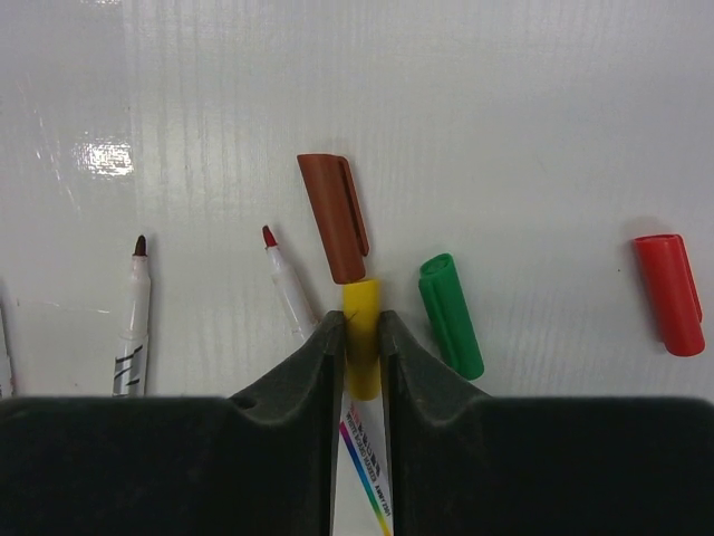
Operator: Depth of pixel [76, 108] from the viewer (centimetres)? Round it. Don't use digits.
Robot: fourteen centimetres
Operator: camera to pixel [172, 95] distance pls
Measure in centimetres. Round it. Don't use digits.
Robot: fourteen centimetres
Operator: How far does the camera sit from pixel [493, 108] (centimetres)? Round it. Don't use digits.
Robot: thirteen centimetres
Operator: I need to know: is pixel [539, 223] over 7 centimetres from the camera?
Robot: yep
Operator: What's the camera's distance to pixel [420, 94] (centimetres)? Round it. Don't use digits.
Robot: thirteen centimetres
